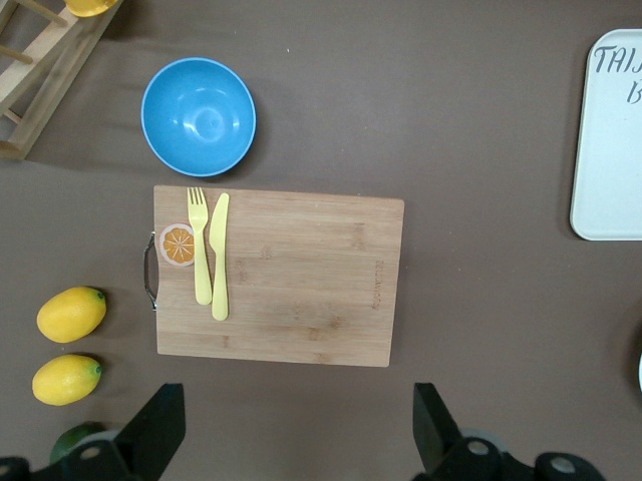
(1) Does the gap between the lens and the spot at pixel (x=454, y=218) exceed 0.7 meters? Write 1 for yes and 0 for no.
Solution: 0
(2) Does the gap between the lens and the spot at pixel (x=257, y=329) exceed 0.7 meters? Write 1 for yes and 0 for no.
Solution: 0
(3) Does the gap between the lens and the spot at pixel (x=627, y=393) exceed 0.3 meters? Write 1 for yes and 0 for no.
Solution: 1
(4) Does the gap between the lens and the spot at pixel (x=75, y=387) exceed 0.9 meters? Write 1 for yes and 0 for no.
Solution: 0
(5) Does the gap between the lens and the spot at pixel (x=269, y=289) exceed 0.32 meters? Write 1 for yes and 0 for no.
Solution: 1
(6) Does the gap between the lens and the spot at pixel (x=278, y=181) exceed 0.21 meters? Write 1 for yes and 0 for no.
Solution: 1
